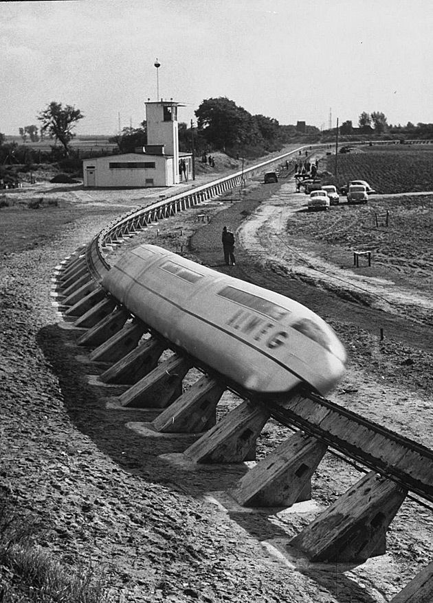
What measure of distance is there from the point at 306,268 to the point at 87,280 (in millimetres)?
8954

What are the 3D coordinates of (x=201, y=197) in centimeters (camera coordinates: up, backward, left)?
(849, -6831, 120)

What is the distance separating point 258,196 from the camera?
7094 cm

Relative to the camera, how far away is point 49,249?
42.0 metres

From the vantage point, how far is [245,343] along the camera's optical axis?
15422 mm

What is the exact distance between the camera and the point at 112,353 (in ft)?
70.5

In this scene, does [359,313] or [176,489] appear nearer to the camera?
[176,489]

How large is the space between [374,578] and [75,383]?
10.5m

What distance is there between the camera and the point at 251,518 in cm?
1197

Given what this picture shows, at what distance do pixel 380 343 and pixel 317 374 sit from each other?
26.4 ft

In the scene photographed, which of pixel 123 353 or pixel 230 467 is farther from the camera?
pixel 123 353

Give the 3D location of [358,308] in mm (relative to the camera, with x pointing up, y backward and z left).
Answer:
(-213, -26047, -4399)

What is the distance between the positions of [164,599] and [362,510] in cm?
290

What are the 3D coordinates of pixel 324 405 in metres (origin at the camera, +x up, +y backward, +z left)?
(-1.63, -13.18, -1.70)

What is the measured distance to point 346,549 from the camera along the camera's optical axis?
34.6ft

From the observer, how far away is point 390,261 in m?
35.1

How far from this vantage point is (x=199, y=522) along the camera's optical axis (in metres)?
11.6

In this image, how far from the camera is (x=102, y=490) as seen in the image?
40.1ft

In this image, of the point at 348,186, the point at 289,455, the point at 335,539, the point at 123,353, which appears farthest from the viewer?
the point at 348,186

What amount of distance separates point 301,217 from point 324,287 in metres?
23.9

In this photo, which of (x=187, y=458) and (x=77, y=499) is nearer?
(x=77, y=499)

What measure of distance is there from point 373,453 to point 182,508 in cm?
283

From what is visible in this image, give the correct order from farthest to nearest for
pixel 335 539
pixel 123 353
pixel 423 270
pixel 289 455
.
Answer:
pixel 423 270, pixel 123 353, pixel 289 455, pixel 335 539
